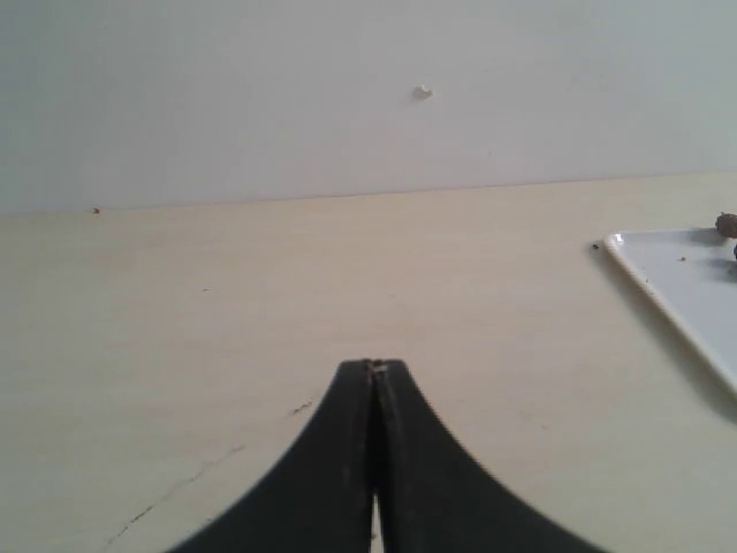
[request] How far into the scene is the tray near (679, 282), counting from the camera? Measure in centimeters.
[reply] 50 centimeters.
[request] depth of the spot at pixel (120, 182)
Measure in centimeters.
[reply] 67 centimeters.
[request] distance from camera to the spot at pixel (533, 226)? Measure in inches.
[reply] 24 inches.
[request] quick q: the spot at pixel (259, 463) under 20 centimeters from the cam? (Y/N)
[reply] N.
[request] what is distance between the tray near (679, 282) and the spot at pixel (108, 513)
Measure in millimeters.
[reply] 469 millimeters.
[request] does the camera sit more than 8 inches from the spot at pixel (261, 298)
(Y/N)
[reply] Y.
